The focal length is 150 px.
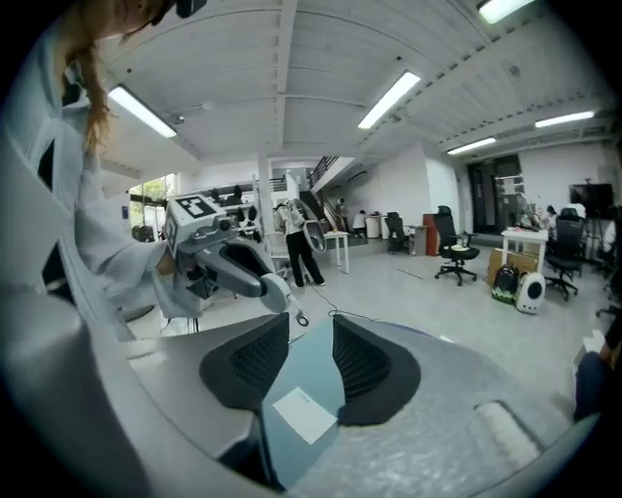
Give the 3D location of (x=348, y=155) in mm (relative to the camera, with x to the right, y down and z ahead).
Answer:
(907, -2130, 3199)

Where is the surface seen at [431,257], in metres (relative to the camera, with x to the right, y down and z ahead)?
(2.663, 0.319, 2.723)

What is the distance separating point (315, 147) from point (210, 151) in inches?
93.69

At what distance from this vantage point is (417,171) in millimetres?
2924

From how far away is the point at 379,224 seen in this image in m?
4.401

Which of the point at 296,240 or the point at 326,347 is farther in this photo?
the point at 296,240

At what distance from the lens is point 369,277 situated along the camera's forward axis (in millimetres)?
2322

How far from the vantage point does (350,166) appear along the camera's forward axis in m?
3.990

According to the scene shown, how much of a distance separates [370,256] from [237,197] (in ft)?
10.489

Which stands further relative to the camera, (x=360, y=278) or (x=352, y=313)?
(x=360, y=278)

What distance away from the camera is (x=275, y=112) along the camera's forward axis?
5.994 feet

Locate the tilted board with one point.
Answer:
(305, 379)

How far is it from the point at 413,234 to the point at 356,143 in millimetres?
2531

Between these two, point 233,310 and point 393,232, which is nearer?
point 233,310

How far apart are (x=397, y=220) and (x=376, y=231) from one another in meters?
1.353

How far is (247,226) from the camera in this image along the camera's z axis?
2612 mm

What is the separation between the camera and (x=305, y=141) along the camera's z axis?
9.429ft

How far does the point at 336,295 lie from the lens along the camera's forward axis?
1.922 metres
